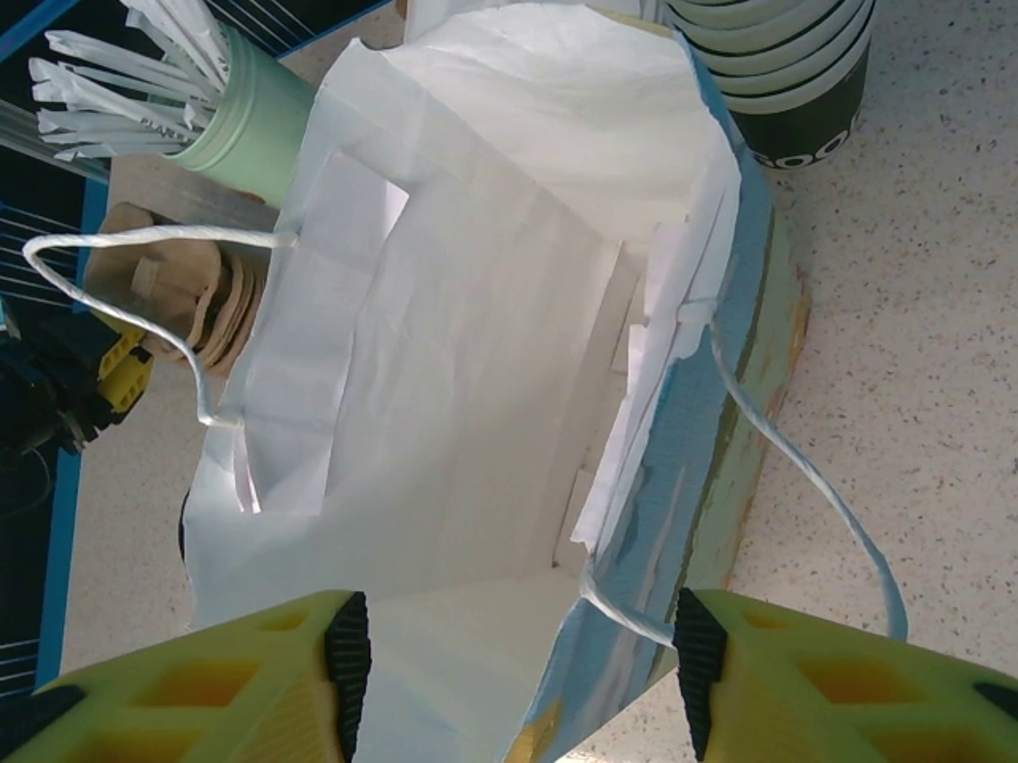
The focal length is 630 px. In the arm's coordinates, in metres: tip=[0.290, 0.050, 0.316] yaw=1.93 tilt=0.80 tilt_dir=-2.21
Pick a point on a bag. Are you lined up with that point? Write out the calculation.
Bag: pixel (477, 318)
Going straight down, the gripper lands at: (613, 589)
Gap right in the picture ≈ -0.111 m
Gap up in the picture ≈ 0.107 m
Picture right, in the arm's axes = (cos(yaw), sin(yaw)) = (cos(1.93), sin(1.93)) = (-0.352, 0.936)
Picture up, in the arm's axes = (-sin(yaw), cos(yaw)) = (-0.936, -0.352)
Move = gap right · picture right + gap up · picture up = -0.111 · (-0.352, 0.936) + 0.107 · (-0.936, -0.352) = (-0.061, -0.142) m
Target = tip + move = (0.290, 0.050) + (-0.061, -0.142) = (0.229, -0.092) m
Distance to move = √((-0.061)² + (-0.142)²) = 0.155 m
Lined up (within 0.02 m)? 0.155 ≥ 0.02, so no
